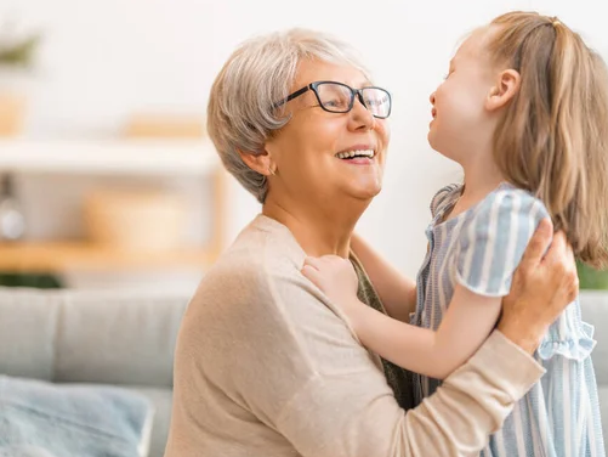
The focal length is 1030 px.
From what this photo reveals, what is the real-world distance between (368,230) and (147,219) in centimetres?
97

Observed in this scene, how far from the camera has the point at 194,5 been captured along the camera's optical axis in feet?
14.7

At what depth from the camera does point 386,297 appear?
1.72 meters

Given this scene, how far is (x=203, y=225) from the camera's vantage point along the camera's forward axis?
15.1ft

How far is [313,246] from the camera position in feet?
5.33

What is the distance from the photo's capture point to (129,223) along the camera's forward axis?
13.8ft

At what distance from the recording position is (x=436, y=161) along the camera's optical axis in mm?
4473

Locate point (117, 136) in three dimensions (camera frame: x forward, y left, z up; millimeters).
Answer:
(4545, 819, 402)

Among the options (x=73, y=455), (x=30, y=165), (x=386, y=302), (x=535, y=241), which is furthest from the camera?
(x=30, y=165)

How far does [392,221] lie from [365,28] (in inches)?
33.5

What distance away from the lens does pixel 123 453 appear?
2.15m

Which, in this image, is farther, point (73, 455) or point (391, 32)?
point (391, 32)

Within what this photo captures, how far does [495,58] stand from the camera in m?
1.42

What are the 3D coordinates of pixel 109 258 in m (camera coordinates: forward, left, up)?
(4.20, 0.79, -0.12)

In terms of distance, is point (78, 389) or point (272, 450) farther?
point (78, 389)

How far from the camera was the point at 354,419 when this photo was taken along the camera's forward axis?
1.34 metres

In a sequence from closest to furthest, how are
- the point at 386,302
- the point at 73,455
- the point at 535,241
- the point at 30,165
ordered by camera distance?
the point at 535,241, the point at 386,302, the point at 73,455, the point at 30,165

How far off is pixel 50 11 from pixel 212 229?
1.17 metres

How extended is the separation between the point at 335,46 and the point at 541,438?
67cm

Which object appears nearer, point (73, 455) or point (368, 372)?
point (368, 372)

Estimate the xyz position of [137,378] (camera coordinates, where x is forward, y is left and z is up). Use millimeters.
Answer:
(2342, 376, -339)

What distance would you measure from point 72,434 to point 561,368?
3.78ft

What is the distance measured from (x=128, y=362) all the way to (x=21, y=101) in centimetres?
225
